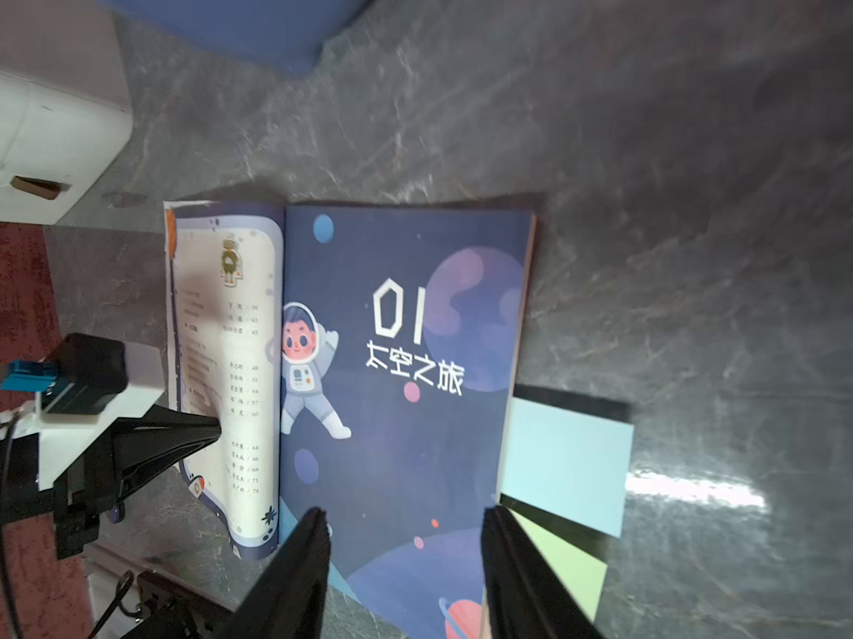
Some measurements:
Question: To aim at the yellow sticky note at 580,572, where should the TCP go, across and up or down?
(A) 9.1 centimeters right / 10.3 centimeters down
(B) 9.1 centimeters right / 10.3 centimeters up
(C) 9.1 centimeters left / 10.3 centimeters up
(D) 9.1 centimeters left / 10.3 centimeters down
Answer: (A)

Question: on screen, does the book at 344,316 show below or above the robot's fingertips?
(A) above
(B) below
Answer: (A)

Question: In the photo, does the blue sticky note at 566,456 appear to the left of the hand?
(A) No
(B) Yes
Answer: (A)

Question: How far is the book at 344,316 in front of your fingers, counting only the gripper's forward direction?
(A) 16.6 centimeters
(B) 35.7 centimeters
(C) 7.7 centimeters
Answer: (A)

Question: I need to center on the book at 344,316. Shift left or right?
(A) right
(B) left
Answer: (B)

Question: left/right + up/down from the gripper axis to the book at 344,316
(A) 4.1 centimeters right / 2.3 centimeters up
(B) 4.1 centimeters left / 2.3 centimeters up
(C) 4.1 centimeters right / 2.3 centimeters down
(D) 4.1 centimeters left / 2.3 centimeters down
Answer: (D)

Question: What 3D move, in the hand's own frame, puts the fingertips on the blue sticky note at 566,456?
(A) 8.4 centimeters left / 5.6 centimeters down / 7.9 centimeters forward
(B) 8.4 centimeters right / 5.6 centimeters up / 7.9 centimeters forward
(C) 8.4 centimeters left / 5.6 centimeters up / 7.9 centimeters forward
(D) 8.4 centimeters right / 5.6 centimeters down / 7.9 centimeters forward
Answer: (D)

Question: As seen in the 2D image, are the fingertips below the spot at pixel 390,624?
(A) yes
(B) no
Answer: (B)

